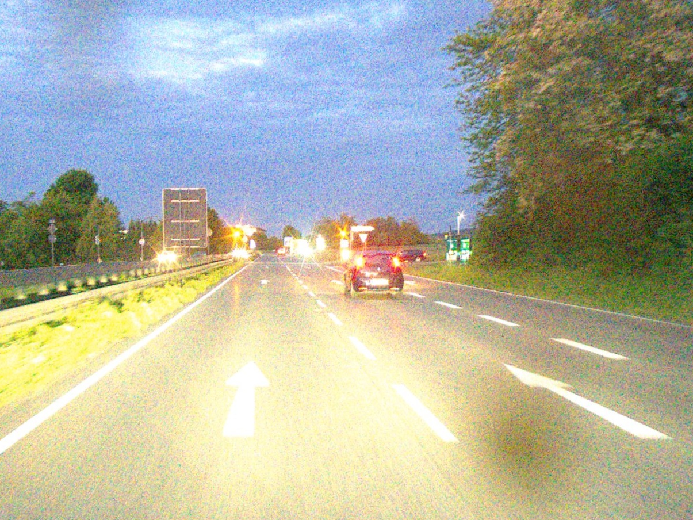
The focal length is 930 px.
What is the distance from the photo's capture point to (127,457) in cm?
694

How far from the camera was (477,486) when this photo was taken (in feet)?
20.5

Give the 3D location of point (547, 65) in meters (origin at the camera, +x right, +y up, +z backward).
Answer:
(7.80, 7.25, -36.83)

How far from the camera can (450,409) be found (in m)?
9.24

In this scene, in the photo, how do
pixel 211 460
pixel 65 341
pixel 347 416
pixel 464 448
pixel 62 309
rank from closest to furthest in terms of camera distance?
pixel 211 460
pixel 464 448
pixel 347 416
pixel 65 341
pixel 62 309

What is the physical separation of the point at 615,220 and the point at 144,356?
88.2 ft

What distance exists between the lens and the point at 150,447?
7223 mm

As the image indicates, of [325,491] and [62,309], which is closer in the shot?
[325,491]

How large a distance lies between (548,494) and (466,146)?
45.0m

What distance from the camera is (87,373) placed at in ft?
37.8

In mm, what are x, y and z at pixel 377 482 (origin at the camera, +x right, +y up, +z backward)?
(206, -1430, -6301)

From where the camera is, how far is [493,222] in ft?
176

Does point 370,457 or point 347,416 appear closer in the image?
point 370,457

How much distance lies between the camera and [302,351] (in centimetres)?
1439

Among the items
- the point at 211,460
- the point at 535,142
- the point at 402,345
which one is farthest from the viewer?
the point at 535,142

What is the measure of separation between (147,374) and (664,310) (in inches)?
653

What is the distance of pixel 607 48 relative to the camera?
120ft

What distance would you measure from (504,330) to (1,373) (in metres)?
11.6

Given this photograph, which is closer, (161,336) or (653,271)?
(161,336)

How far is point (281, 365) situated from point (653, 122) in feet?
93.5

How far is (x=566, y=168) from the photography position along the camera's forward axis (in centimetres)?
3839

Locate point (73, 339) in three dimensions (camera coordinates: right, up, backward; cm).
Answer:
(-364, -101, -1220)

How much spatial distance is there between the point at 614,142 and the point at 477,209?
54.4 ft
